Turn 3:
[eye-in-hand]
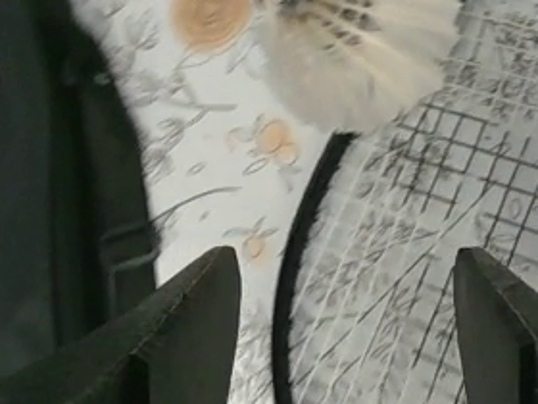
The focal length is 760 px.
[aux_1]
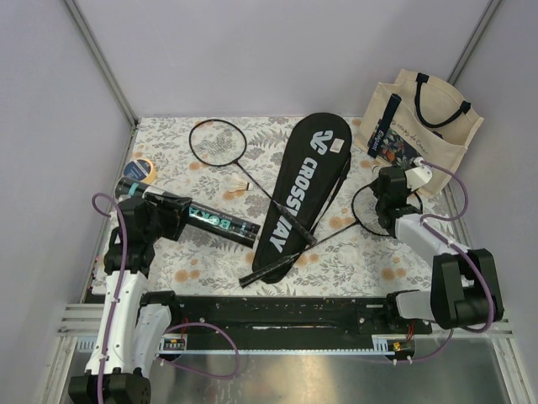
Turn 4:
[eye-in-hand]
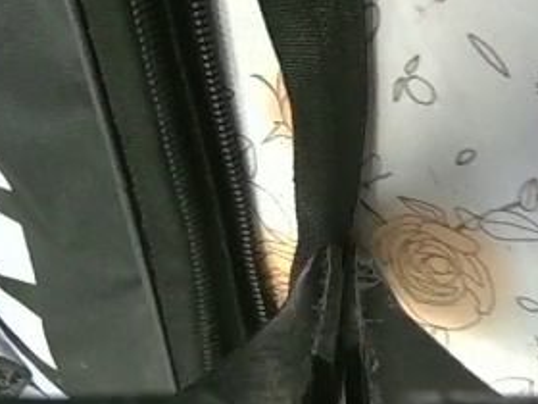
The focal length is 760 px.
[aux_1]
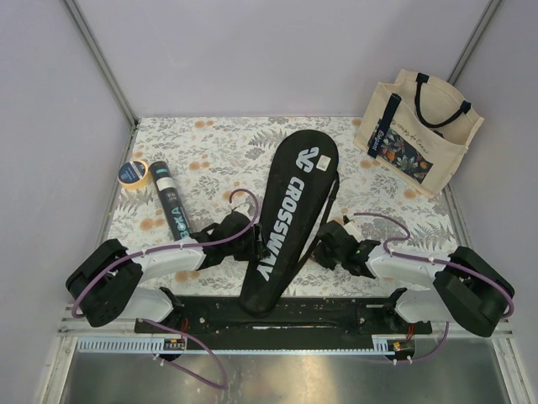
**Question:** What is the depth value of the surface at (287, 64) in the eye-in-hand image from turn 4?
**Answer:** 0.135 m

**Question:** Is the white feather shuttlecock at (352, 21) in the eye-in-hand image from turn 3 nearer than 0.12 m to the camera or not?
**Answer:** no

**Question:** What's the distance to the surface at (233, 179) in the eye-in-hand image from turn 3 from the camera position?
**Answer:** 0.295 m

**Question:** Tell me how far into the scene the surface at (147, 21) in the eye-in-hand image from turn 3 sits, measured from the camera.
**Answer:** 0.328 m

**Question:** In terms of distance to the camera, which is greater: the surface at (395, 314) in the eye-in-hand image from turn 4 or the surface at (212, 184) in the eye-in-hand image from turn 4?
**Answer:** the surface at (212, 184) in the eye-in-hand image from turn 4

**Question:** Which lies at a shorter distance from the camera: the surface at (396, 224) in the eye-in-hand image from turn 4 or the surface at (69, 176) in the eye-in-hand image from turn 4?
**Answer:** the surface at (396, 224) in the eye-in-hand image from turn 4

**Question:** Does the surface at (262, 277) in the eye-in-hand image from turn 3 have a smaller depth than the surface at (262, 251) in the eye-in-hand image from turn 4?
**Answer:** no

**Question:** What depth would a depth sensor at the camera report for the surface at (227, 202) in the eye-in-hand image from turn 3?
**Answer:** 0.294 m

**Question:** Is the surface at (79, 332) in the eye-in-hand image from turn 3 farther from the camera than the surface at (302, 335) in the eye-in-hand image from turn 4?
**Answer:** yes

